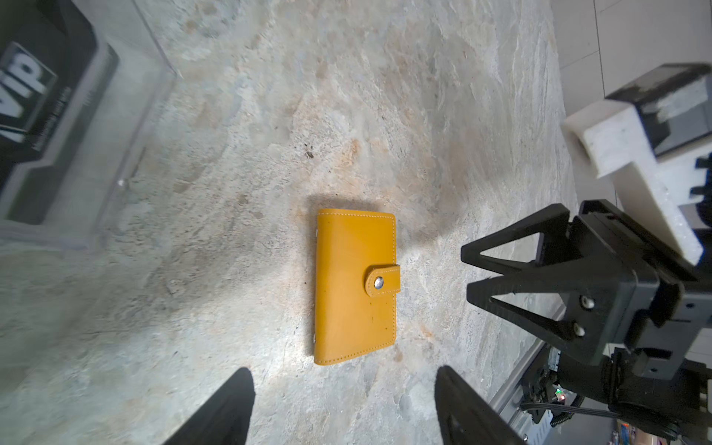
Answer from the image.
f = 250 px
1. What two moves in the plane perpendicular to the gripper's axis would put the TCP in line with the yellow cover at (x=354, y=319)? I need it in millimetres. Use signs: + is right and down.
(+10, +49)
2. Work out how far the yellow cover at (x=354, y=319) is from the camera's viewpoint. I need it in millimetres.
188
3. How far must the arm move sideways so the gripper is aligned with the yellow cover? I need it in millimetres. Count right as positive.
+10
